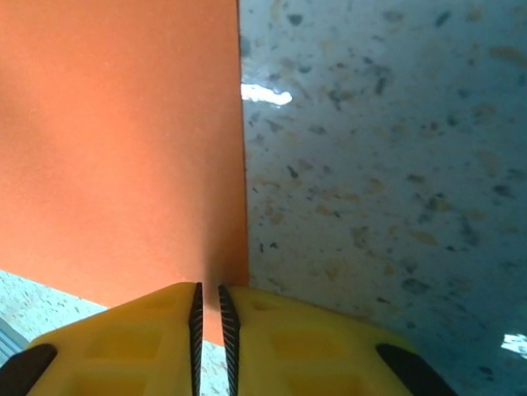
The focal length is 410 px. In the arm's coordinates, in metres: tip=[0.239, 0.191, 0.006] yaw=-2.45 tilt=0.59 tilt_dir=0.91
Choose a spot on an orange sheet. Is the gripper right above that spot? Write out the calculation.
Orange sheet: pixel (84, 49)
Where the gripper would land: (217, 298)
Offset right in the image ~ -0.031 m
Offset up in the image ~ 0.054 m
Image right, in the arm's axes = (cos(yaw), sin(yaw)) = (cos(-2.45), sin(-2.45)) = (-0.770, -0.638)
Image up, in the arm's axes = (-sin(yaw), cos(yaw)) = (0.638, -0.770)
Move = offset right * image right + offset up * image up = -0.031 * (-0.770, -0.638) + 0.054 * (0.638, -0.770) = (0.058, -0.022) m
New position = tip + move = (0.239, 0.191) + (0.058, -0.022) = (0.297, 0.169) m
Length of the move = sqrt(0.058**2 + (-0.022)**2) = 0.062 m
Lined up (within 0.02 m)? 0.062 >= 0.02, so no
